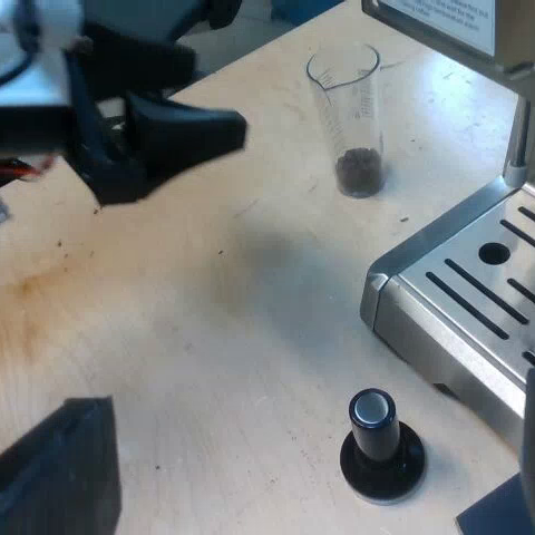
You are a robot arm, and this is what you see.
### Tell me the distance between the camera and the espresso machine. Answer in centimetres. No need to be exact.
41 cm.

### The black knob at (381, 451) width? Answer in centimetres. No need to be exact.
5 cm.

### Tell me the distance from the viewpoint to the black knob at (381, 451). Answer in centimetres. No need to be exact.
37 cm.

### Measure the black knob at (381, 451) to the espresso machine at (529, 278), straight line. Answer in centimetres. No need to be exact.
14 cm.

